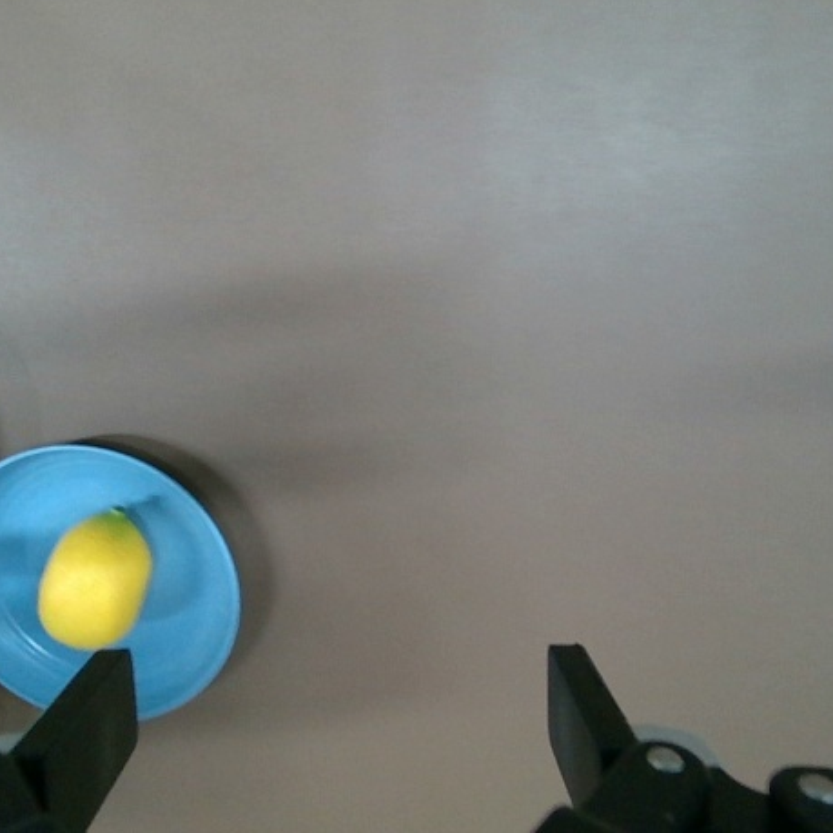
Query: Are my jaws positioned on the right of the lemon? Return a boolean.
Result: true
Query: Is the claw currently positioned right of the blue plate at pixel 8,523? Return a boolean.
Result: true
